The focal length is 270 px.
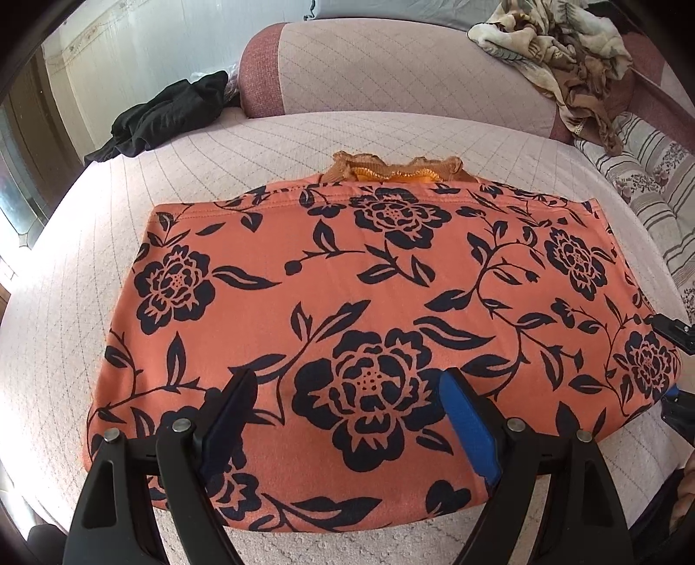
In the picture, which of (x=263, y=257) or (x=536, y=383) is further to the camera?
(x=263, y=257)

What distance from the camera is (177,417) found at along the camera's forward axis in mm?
118

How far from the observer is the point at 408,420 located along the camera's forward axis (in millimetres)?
118

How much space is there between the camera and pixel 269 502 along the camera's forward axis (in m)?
0.09

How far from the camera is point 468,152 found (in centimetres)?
31.1

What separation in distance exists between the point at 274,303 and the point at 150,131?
1.627 ft

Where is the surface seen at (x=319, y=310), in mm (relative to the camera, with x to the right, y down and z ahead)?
(-16, 7, 154)

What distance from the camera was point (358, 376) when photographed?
132 millimetres

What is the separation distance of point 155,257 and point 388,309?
0.20 meters

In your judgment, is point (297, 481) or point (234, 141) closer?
point (297, 481)

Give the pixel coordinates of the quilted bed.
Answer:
[65,304]

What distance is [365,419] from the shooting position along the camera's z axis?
0.12 meters

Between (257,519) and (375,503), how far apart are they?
57 millimetres

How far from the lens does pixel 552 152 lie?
36.2 centimetres

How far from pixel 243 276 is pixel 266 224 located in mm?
50

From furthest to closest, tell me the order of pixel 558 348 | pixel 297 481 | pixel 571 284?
pixel 571 284, pixel 558 348, pixel 297 481

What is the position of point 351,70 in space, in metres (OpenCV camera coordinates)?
(0.007, -0.441, 0.379)

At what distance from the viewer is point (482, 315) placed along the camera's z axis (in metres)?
0.15
